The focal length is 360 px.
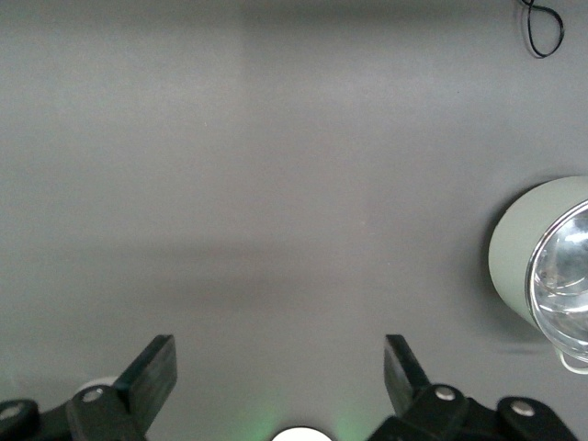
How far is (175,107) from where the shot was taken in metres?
0.579

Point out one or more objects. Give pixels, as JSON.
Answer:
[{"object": "pot", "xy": [542, 266]}]

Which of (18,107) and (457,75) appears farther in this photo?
(18,107)

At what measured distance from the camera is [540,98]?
21.27 inches

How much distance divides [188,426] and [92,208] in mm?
478

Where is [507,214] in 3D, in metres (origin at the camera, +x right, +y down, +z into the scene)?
(0.338, -0.012, 0.565)

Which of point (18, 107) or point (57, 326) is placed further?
point (57, 326)

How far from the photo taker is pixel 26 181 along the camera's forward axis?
625mm

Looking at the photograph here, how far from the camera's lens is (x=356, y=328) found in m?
0.649

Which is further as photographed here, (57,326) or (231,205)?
(57,326)

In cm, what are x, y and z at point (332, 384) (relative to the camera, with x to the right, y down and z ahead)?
(6.8, 31.2, 67.9)

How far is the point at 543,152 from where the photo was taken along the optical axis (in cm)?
55.8

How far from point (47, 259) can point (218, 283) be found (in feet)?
1.070

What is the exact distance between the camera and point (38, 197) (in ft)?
2.069

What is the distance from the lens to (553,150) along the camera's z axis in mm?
556

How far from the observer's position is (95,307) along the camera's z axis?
2.212 ft

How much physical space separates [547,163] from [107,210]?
0.741m

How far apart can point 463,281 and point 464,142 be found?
0.777ft
